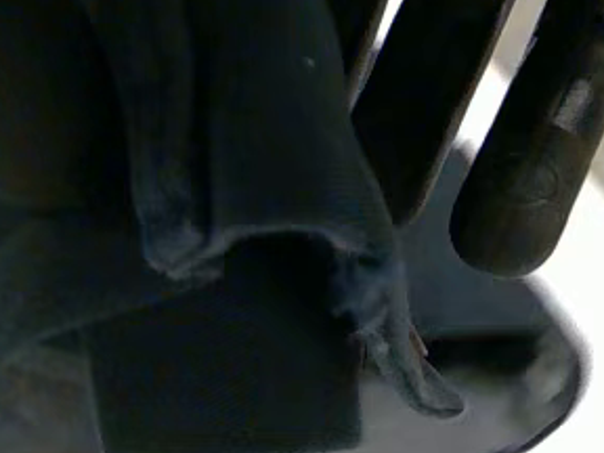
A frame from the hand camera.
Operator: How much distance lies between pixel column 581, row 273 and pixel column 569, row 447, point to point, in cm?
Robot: Close to 13.4 cm.
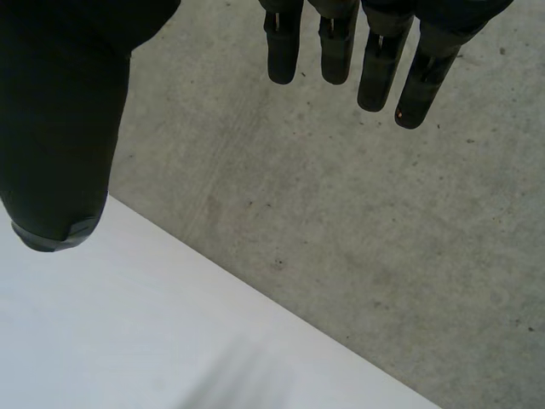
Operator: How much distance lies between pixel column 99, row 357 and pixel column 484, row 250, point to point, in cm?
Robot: Close to 61.5 cm.
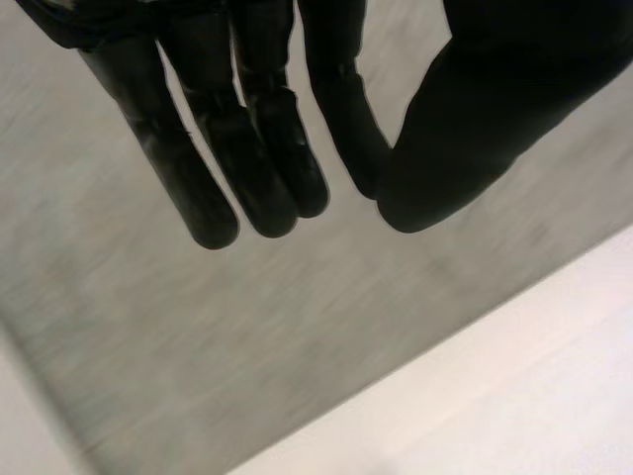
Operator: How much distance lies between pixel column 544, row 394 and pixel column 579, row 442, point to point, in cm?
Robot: Close to 7.0 cm.
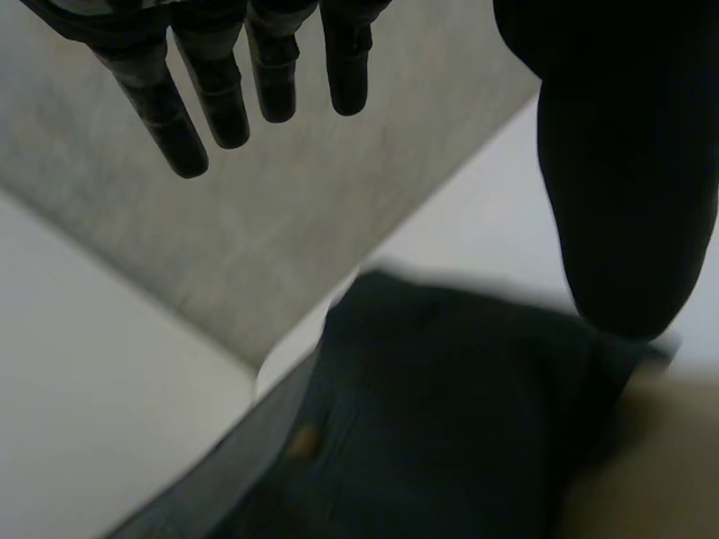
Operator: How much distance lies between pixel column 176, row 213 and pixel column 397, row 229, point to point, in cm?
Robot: Close to 28.2 cm.
